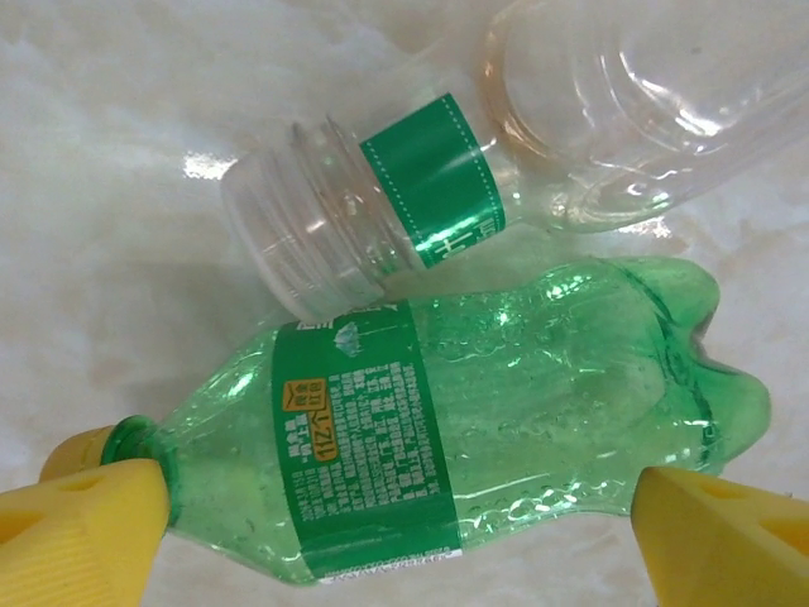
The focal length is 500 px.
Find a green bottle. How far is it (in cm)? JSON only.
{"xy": [506, 405], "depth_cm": 9.6}
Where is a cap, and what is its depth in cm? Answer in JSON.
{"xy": [80, 448], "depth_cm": 11.7}
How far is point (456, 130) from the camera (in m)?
0.087
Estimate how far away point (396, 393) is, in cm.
9.6
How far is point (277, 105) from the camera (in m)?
0.129
